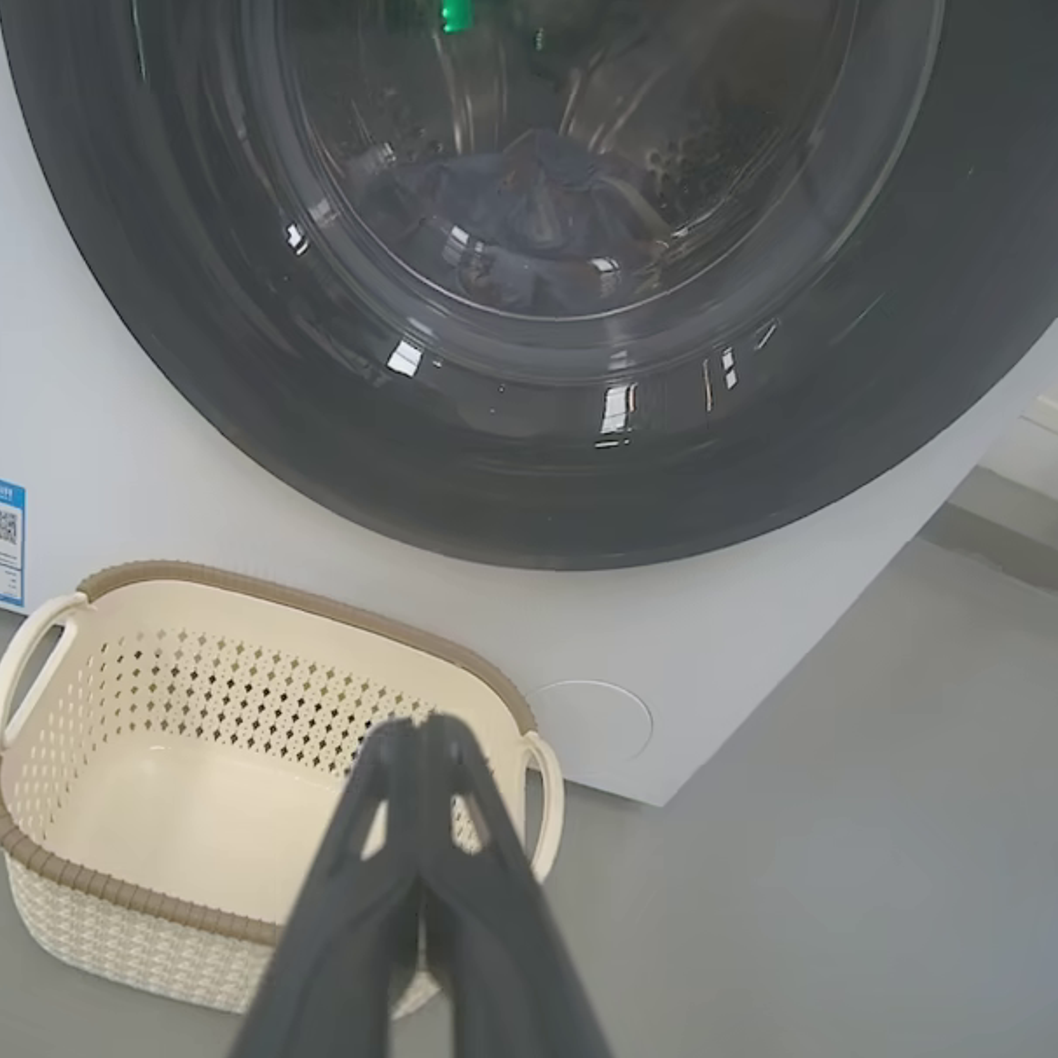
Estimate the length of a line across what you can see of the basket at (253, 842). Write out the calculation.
True size ~ 23.6 cm
Opposite edges: (209, 1006), (319, 600)
Size in the image = sqrt((319 - 209)**2 + (1006 - 600)**2) = 421 px
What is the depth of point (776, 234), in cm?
41.3
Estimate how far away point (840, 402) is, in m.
0.409
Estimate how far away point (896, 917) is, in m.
0.706
